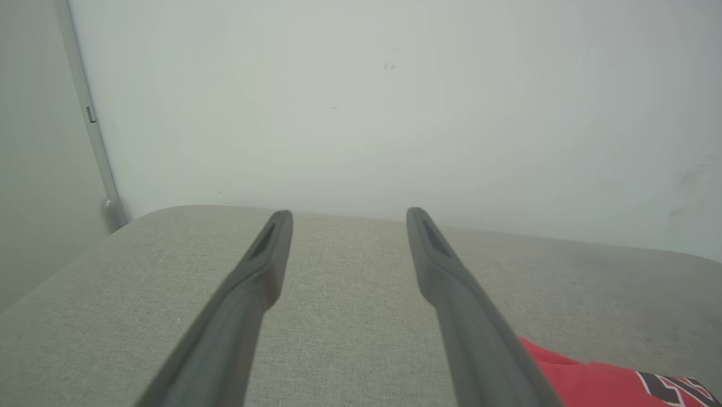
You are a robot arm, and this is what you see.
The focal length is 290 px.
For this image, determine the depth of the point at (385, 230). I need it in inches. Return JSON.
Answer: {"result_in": 19}
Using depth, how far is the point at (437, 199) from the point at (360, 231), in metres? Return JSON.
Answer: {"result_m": 0.29}
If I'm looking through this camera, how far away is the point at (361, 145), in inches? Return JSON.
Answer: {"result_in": 25}
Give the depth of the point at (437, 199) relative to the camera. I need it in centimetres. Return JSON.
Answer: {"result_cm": 68}
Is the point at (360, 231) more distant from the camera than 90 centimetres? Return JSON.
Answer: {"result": false}
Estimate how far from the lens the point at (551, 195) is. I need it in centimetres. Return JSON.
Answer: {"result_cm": 66}
